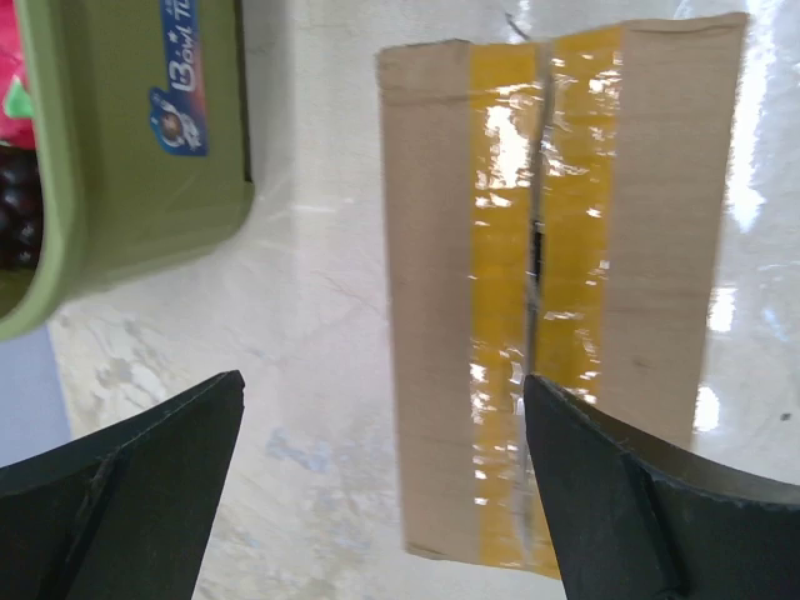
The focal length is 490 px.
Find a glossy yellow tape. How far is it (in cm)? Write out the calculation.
Pixel: (584, 61)
Endpoints: (541, 211), (606, 215)
Apparent size = √((606 − 541)² + (215 − 211)²) = 65 px
Real size ≈ 2.1 cm
Depth = focal length × real size ÷ apparent size = 490 × 2.1 ÷ 65 = 15.8 cm
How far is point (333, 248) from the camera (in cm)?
34.8
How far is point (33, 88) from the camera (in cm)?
18.7
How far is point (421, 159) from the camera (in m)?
0.171
